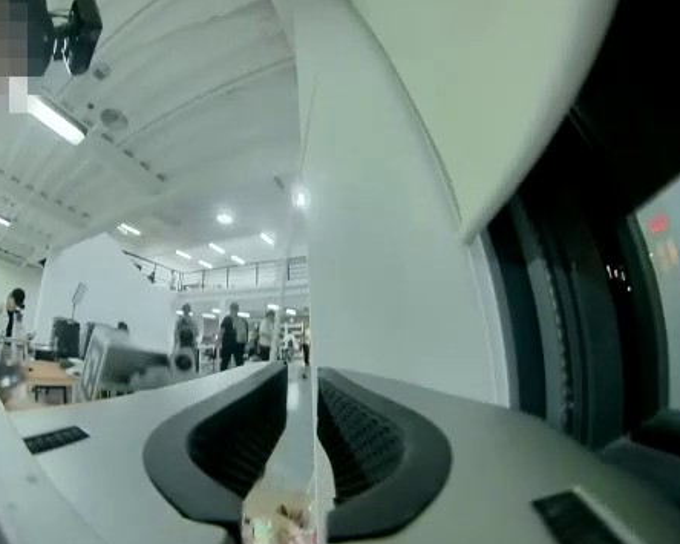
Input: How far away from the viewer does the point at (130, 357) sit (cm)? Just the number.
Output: 13.6
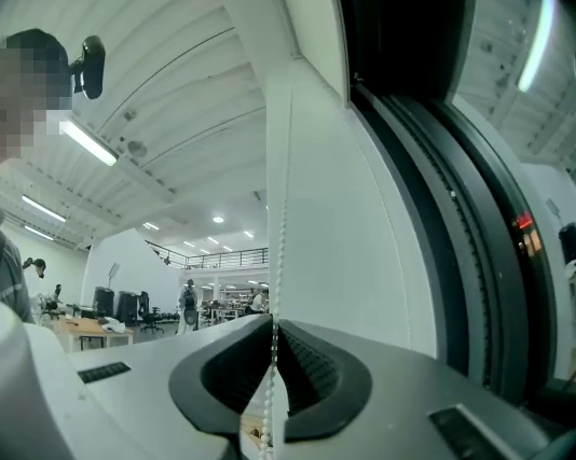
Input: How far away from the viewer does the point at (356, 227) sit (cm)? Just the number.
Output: 24.1
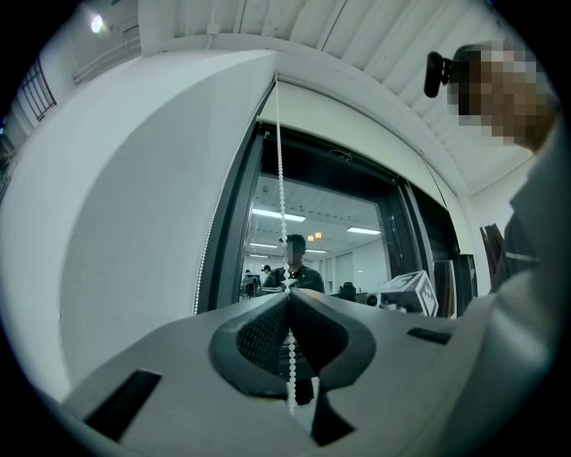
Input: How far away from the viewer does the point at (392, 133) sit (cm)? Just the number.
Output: 92.8
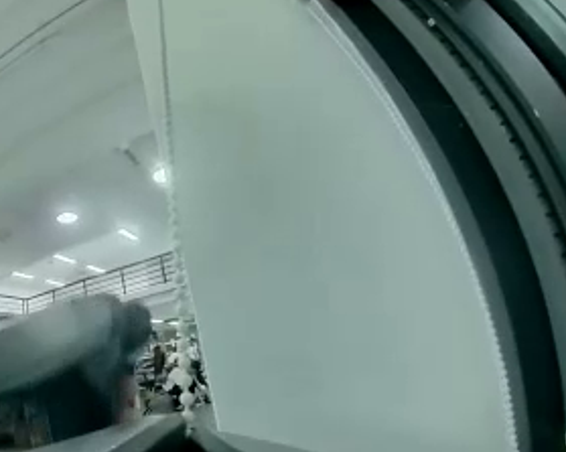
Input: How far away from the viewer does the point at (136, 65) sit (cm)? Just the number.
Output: 158.1
